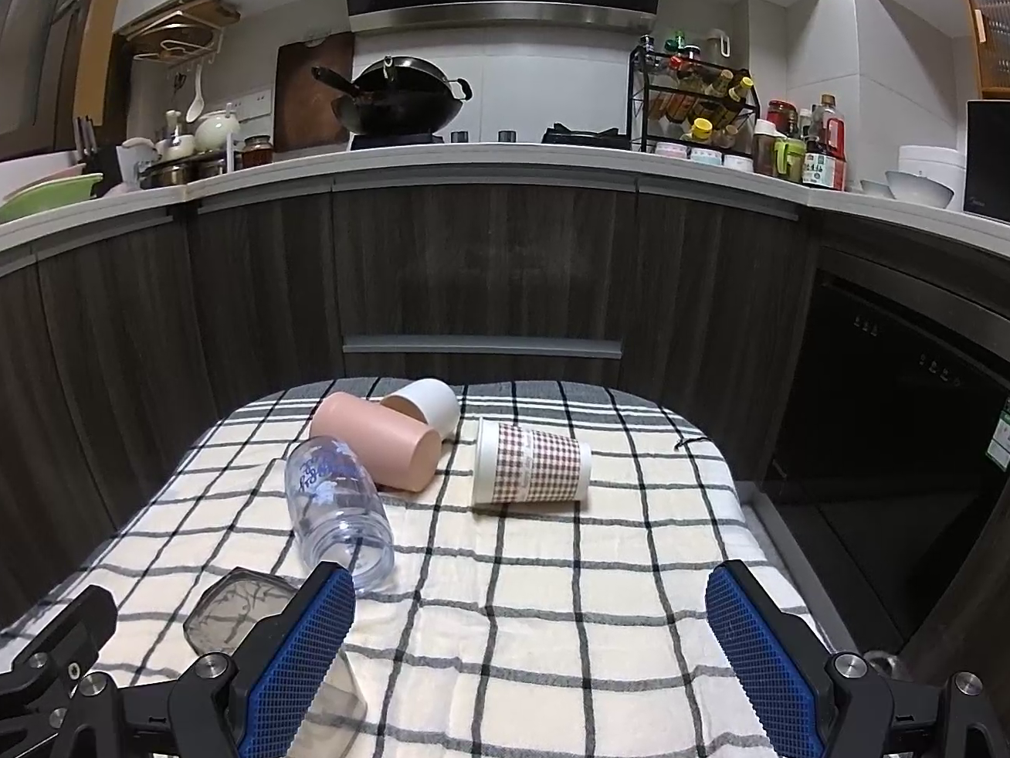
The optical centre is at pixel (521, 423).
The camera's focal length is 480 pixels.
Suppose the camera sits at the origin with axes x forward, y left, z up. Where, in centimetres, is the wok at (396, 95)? (81.2, 29.1, 73.9)
